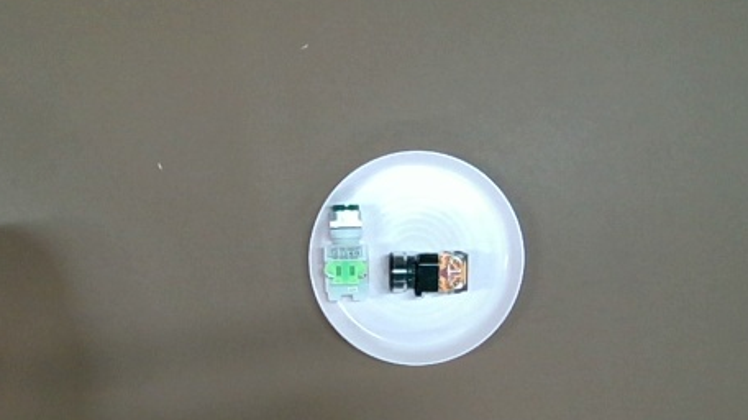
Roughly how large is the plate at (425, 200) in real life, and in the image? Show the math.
Physical span ≈ 18.5 cm
Opposite edges: (309, 258), (524, 258)
Apparent span = 524 − 309 = 215 px
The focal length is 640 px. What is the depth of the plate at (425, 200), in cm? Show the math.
Distance from the camera = focal length × physical span ÷ apparent span = 640 × 18.5 ÷ 215 = 55.1 cm
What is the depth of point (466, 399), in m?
0.57
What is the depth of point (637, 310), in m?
0.55
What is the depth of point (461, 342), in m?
0.56
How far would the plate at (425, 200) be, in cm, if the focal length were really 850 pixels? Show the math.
Distance from the camera = focal length × physical span ÷ apparent span = 850 × 18.5 ÷ 215 = 73.1 cm
